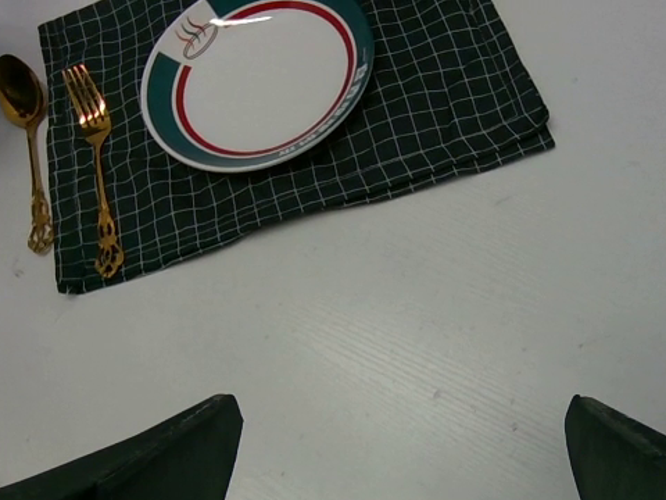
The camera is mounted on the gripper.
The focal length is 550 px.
- The cloth at pixel column 451, row 106 sits toward which compass direction, west or east, if this photo was taken with the camera level and looking south?
= west
- Were the photo reflected across its horizontal midline, where would the cloth at pixel column 451, row 106 end up, left or right?
= right
